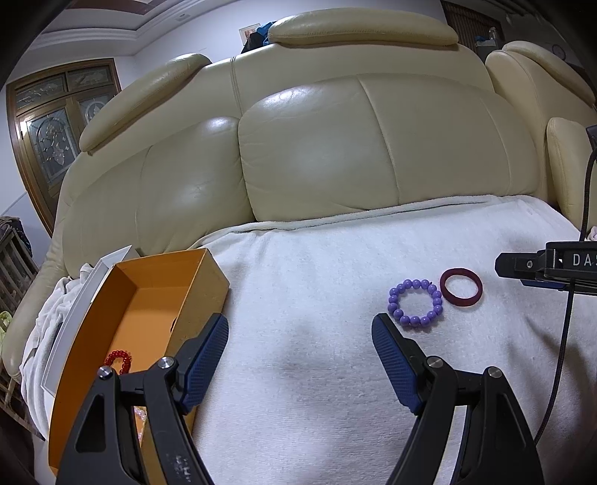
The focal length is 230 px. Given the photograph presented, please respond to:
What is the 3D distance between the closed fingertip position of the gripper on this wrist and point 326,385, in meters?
0.076

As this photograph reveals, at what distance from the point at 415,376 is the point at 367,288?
0.531 ft

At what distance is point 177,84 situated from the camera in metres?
0.406

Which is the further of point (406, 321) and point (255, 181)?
point (255, 181)

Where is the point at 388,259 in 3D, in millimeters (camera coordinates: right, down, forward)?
(104, 3, 250)

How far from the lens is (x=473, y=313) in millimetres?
163

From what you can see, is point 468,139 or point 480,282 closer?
point 480,282

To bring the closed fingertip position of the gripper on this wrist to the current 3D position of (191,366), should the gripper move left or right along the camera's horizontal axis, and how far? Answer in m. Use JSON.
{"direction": "left", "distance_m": 0.040}

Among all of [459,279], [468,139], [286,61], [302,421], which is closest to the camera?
[302,421]

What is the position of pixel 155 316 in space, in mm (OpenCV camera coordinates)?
(-192, 81, 258)

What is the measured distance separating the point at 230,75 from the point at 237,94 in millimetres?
68

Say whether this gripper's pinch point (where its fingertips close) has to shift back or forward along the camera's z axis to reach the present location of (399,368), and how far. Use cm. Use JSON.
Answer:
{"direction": "back", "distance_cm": 5.3}

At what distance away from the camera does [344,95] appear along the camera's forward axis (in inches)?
12.31

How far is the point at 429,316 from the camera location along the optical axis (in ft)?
0.559

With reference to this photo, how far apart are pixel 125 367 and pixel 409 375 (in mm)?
296

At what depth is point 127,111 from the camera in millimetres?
402

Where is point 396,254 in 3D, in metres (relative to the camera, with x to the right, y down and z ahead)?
(0.114, -0.002, 0.252)

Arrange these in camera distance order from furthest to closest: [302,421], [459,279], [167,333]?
[167,333], [459,279], [302,421]

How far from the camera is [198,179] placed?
382 mm

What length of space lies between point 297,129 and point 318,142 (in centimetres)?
4.6

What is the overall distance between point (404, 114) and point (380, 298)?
296 mm

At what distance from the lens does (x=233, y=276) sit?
291 millimetres

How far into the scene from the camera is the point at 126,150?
459mm

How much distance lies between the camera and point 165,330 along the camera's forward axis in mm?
237

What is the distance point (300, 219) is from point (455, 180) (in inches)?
10.73

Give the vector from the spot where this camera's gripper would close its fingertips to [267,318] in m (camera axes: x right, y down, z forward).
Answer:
(-0.031, 0.028, 0.097)

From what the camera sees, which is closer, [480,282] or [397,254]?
[480,282]
